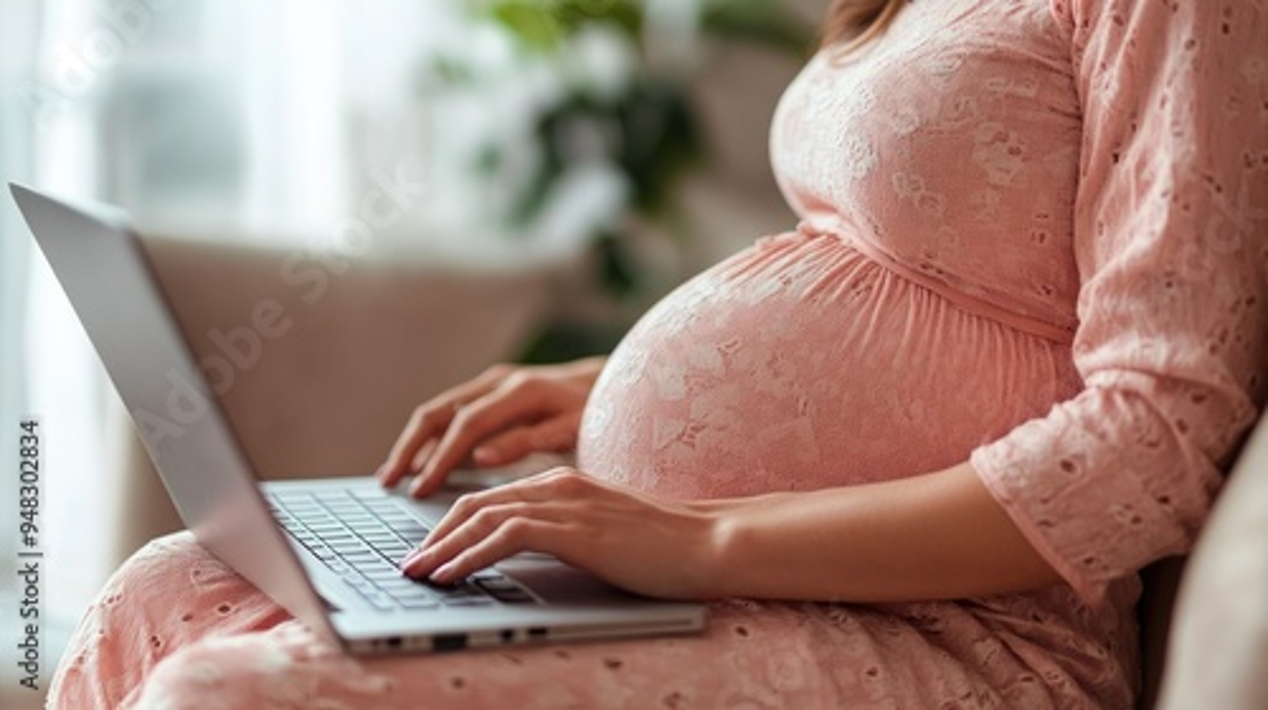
<question>Judging from the image, how far is the laptop keyboard @ (379,551) from the spot at pixel (833,262)? (in m) Digits only.</question>
<answer>0.28</answer>
<question>What's the depth of the spot at pixel (188,262) in this frame? (in m) Digits only.</question>
<answer>2.01</answer>
<question>What's the camera's distance to the laptop keyboard @ (379,551)? (in m) Digits only.</question>
<answer>1.42</answer>
<question>Say how far the spot at pixel (1177,447) is from the spot at pixel (188,262). (in m) Digits only.</question>
<answer>0.93</answer>
<question>What's the z-distance of the spot at pixel (1236,199) from the camera? (in m) Digits only.</question>
<answer>1.28</answer>
<question>How far away does the spot at pixel (833,262) sit from the point where this was shot? (in m) Digits only.</question>
<answer>1.46</answer>
<question>Is the spot at pixel (1177,447) less than 2.7 m away from where the picture was taken?</question>
<answer>yep</answer>
